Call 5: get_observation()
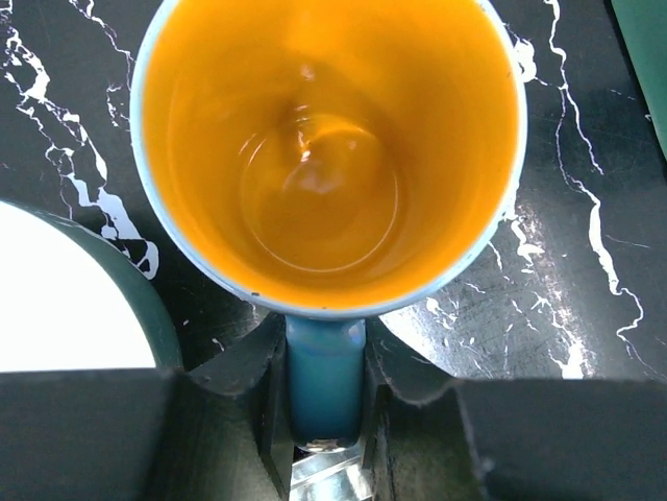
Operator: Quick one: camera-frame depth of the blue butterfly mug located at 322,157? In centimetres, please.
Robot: I'd estimate 14.8 cm.
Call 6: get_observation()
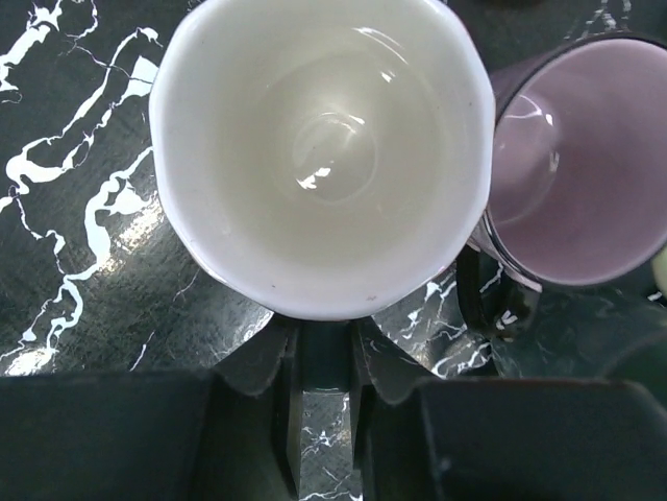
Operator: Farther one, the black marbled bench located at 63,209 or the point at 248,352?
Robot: The black marbled bench located at 63,209, by depth.
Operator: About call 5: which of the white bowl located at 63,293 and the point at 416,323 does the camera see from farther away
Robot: That would be the point at 416,323.
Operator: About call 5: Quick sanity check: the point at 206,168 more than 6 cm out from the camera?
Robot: Yep.
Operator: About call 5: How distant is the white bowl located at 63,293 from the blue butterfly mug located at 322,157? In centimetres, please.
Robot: About 10.2 cm apart.
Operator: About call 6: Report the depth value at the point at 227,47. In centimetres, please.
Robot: Estimated at 9.4 cm.
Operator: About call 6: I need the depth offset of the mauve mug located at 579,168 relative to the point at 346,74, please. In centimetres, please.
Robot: Approximately 9.3 cm.
